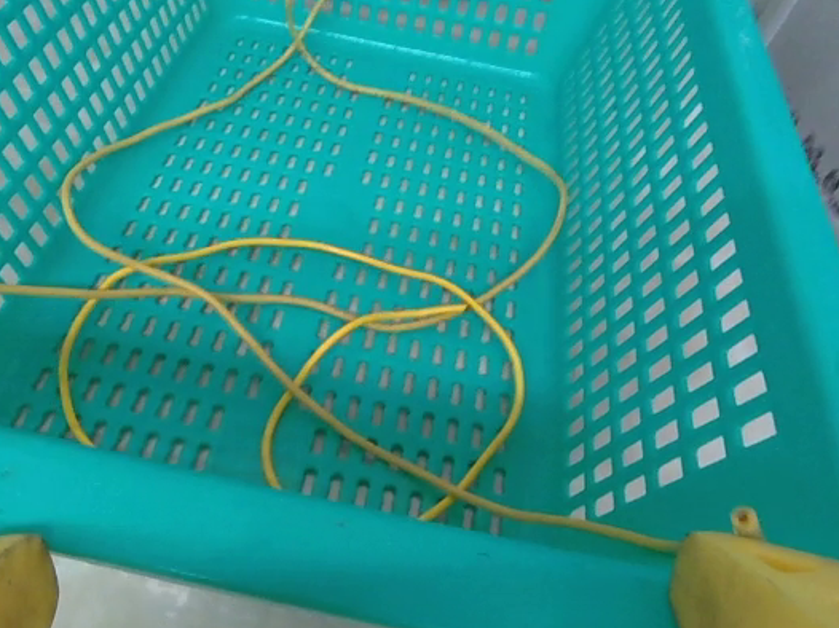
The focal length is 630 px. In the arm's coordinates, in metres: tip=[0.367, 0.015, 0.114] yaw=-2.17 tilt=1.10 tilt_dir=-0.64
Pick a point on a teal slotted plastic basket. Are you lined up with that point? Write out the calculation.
Teal slotted plastic basket: pixel (252, 533)
Where the gripper would land if lowered straight down: (364, 574)
Error right in the image ≈ -0.017 m
Error up in the image ≈ 0.005 m
Image right, in the arm's axes = (cos(yaw), sin(yaw)) = (cos(-2.17), sin(-2.17)) = (-0.564, -0.826)
Image up, in the arm's axes = (-sin(yaw), cos(yaw)) = (0.826, -0.564)
Move = error right * image right + error up * image up = -0.017 * (-0.564, -0.826) + 0.005 * (0.826, -0.564) = (0.014, 0.011) m
Target = tip + move = (0.367, 0.015) + (0.014, 0.011) = (0.381, 0.026) m
Length of the move = sqrt(0.014^2 + 0.011^2) = 0.018 m
Lined up (within 0.02 m)? 0.018 < 0.02, so yes
